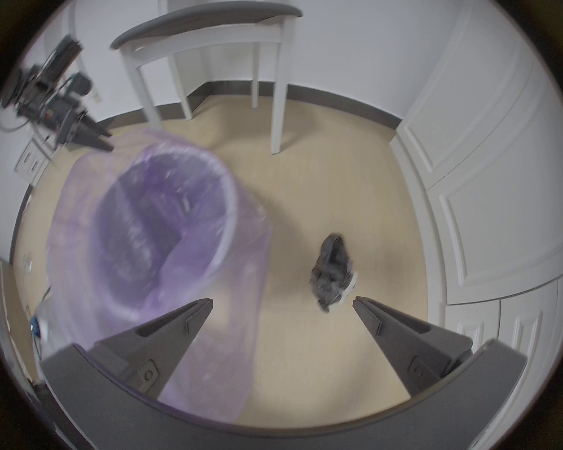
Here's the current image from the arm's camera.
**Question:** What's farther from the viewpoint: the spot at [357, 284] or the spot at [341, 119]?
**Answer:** The spot at [341, 119]

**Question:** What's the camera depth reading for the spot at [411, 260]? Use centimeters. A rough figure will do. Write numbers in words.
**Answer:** Forty-one centimetres

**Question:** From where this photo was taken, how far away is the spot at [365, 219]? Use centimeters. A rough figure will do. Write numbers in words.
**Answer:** Forty-five centimetres

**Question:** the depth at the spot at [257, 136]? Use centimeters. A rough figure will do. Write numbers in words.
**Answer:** Fifty-four centimetres

